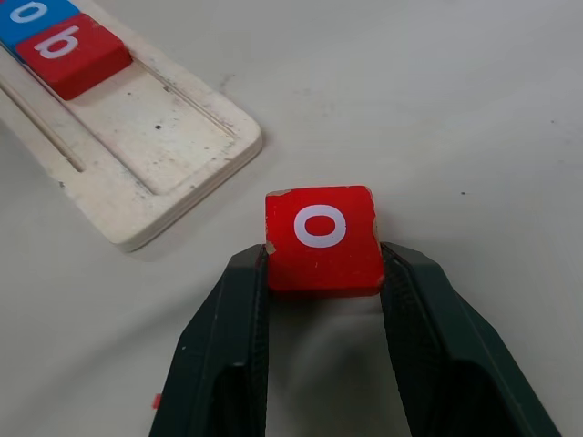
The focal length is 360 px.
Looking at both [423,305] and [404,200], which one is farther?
[404,200]

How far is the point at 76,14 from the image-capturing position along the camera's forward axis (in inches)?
5.71

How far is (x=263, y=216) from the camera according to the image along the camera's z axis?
10.8 centimetres

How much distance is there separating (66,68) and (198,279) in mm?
95

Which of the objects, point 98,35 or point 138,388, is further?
point 98,35

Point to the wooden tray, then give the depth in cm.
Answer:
(156,155), 12.0 cm

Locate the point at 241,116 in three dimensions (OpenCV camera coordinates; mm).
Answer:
(-15, -34, 122)

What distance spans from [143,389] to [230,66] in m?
0.114

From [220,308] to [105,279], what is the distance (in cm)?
5.0

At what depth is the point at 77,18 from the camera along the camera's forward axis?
0.143 metres

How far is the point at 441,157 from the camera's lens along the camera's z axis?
11.4cm

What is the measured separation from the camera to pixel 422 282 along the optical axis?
0.237 ft

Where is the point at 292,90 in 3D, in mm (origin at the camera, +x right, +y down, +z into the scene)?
(2, -47, 132)

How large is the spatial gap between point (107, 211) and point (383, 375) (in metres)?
0.090

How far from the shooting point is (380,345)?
0.091 m

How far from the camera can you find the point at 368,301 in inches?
3.81

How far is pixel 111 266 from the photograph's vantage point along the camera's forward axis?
102 mm
